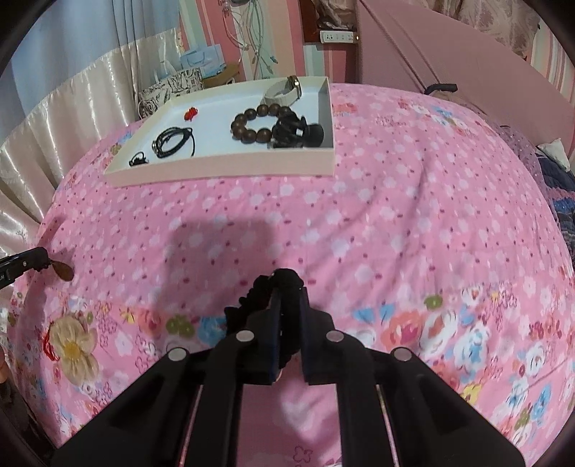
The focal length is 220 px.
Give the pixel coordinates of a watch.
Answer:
(284, 92)

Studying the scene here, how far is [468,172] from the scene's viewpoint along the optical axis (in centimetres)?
20.0

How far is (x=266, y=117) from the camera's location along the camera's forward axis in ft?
0.994

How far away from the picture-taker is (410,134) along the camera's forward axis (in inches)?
9.50

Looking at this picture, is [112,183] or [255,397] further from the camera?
[112,183]

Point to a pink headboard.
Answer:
[449,65]

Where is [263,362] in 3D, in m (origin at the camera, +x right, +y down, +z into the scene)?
(-0.008, 0.041, 0.063)

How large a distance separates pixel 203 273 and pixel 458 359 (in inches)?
8.55

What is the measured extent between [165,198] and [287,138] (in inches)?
6.21

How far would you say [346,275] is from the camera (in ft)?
0.529

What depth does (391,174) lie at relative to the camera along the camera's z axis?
21.1cm

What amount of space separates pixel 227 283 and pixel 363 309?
0.344 feet

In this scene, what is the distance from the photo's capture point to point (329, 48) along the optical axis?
2.369ft

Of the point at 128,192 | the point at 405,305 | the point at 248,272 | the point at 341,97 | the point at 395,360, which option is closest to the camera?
the point at 395,360

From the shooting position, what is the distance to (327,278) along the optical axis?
0.162 m

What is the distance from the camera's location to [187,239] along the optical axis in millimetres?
196

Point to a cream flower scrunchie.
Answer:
[72, 347]

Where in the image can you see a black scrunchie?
(252, 305)

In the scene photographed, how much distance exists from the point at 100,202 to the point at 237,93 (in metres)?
0.314

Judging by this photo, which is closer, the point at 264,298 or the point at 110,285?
the point at 264,298

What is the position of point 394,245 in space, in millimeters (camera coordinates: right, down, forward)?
(88, 8, 169)
